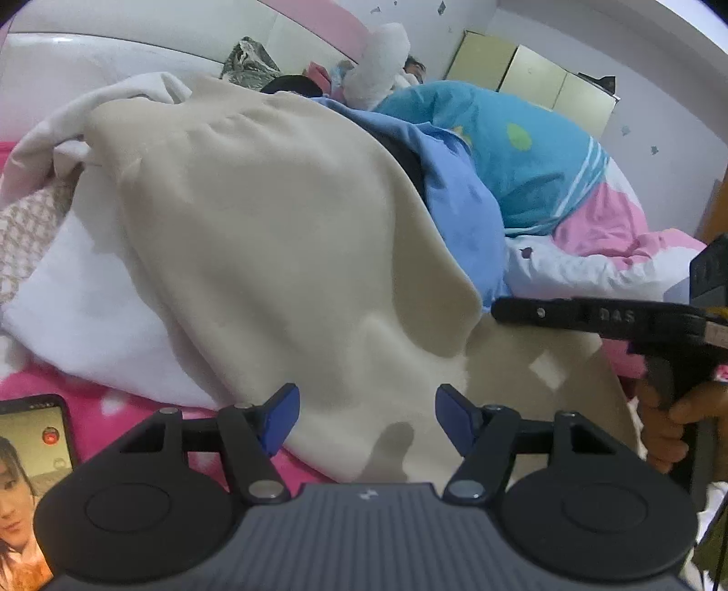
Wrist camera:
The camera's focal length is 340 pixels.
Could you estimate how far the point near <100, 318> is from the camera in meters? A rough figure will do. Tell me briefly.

Depth: 0.13 m.

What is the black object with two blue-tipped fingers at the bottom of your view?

It is my gripper.

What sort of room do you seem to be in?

A bedroom

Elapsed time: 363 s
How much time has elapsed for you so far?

363 seconds

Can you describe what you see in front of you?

A large beige cloth is spread out in front of my gripper, with white, blue and pink fabrics piled around and behind it. On the right, a hand is holding a black device that reaches toward the cloth. A framed picture of a person is partly visible at the lower left.

